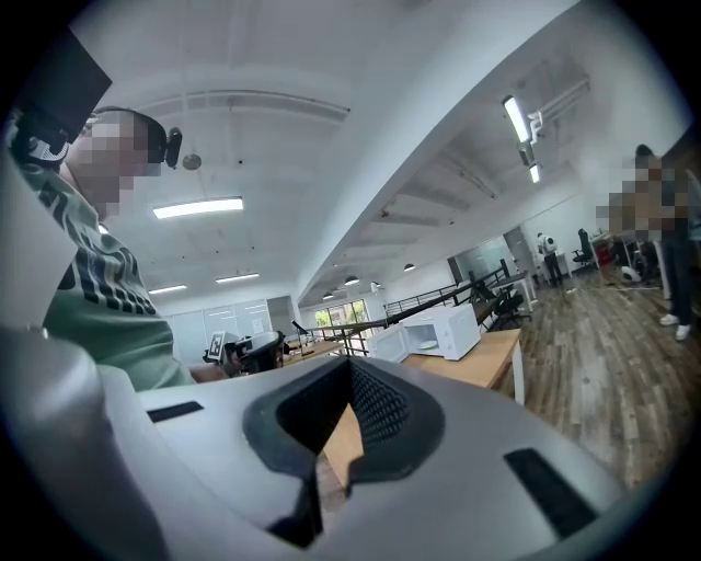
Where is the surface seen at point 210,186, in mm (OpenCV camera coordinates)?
(-2358, -1532, 2061)

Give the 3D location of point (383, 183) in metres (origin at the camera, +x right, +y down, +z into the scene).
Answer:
(0.289, -0.862, 1.373)

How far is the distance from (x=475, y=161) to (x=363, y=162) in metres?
3.238

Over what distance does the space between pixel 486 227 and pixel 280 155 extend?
21.464 feet

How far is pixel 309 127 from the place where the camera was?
1789 mm

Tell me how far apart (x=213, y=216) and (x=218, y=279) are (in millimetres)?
1900

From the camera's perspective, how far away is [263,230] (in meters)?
3.846

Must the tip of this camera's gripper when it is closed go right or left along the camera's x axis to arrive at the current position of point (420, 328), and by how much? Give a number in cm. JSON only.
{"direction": "right", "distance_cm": 55.0}

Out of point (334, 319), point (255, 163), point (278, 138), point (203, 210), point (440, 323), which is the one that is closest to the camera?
point (440, 323)

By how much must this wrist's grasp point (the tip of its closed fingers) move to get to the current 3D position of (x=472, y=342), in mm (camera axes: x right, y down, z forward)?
(727, 330, 722)

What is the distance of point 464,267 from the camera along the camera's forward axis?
6106mm

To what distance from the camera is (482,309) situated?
171.3 cm

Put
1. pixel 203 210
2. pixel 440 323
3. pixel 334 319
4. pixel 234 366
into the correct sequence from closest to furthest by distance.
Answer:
1. pixel 234 366
2. pixel 440 323
3. pixel 203 210
4. pixel 334 319

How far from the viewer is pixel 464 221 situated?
5.462 m

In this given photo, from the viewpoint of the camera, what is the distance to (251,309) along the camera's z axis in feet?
16.105

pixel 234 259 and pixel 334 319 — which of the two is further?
pixel 334 319

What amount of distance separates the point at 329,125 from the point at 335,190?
971mm

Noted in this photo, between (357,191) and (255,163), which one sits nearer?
(357,191)

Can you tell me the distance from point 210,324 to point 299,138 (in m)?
5.446

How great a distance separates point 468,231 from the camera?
5.452 meters

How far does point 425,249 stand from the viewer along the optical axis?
6.893 metres

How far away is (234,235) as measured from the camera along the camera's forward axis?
3.570 meters

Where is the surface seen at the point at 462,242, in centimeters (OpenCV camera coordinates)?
(431.6, -139.5, 570.1)

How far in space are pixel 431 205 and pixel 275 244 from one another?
15.996 feet

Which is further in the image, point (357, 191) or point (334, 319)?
point (334, 319)

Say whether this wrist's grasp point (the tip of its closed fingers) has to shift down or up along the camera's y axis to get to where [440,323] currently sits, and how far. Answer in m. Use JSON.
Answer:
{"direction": "down", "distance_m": 0.203}

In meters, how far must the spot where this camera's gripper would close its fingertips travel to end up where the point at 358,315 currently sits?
7.170
